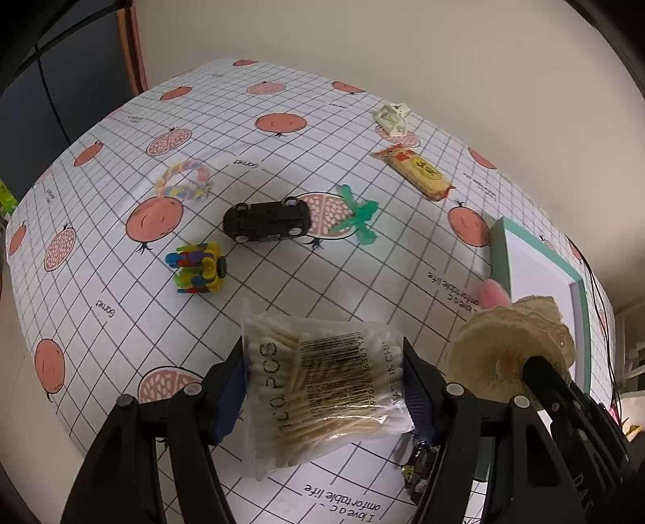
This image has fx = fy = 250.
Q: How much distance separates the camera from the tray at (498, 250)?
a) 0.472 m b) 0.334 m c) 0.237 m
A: c
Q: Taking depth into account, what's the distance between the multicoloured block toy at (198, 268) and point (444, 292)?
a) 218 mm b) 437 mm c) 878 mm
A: a
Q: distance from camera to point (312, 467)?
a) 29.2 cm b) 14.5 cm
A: b
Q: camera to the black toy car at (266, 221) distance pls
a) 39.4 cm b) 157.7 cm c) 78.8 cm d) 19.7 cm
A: d
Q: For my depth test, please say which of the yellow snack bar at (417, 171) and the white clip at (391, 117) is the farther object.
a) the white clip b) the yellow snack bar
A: a
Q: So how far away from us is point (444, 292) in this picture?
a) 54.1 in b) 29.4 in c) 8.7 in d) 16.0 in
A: c
